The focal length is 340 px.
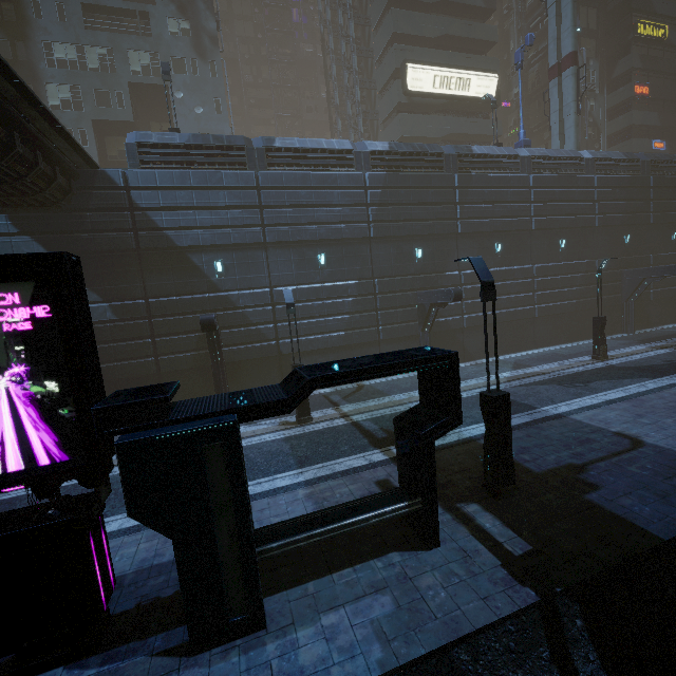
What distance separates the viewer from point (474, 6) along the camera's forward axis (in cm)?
3344

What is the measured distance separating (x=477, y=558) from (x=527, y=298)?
2118 cm

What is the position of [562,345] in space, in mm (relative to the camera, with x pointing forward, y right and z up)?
(24359, 16176, -571)

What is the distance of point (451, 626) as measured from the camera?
5039mm

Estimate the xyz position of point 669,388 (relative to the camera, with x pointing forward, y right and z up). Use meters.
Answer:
(13.84, 13.55, -2.05)

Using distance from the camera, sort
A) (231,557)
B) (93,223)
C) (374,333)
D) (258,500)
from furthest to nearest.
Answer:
(374,333) > (93,223) > (258,500) > (231,557)

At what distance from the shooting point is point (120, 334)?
16.0 metres

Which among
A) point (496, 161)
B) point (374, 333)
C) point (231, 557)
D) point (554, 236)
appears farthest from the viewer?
point (554, 236)

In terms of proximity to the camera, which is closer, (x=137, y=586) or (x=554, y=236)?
(x=137, y=586)

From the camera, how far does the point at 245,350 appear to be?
58.4 ft

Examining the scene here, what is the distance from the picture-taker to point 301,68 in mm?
55656

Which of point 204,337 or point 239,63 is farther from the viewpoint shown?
point 239,63

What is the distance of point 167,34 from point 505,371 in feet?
121

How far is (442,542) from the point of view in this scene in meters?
6.74

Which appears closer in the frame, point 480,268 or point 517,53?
point 480,268

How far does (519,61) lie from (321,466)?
2958cm

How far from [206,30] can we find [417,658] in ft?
134

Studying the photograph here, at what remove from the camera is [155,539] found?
7746 mm

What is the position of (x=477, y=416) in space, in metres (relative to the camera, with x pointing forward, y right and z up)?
(12.95, 5.36, -3.01)

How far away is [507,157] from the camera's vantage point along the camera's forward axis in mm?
22547

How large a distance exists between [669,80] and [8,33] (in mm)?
65725

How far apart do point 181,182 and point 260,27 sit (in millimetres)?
54986

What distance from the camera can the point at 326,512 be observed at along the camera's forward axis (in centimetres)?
673
